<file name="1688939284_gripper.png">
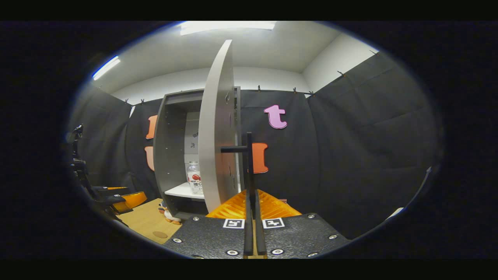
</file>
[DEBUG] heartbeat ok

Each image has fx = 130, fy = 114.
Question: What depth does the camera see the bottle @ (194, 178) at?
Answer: approximately 18.8 inches

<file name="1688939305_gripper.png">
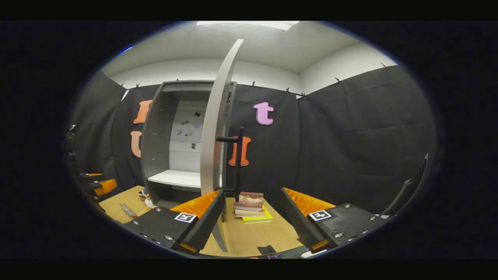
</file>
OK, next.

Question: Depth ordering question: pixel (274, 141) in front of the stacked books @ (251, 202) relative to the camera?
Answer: no

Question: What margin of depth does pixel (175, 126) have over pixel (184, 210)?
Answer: approximately 25.2 inches

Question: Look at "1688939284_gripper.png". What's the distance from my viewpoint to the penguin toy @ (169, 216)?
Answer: approximately 19.0 inches

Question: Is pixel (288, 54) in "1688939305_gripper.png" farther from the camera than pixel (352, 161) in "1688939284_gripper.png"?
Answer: yes

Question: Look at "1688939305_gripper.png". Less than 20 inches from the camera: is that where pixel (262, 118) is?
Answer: no

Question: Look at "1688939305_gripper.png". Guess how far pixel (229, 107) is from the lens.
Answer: approximately 22.4 inches

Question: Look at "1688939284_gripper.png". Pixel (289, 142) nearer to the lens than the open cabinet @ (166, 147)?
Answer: no

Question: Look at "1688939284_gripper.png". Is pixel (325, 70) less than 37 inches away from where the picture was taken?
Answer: no

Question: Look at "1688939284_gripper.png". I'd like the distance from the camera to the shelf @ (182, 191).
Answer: approximately 20.9 inches

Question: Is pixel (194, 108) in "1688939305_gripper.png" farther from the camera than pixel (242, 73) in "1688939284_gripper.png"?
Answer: no

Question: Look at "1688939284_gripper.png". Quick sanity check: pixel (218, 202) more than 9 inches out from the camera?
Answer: no

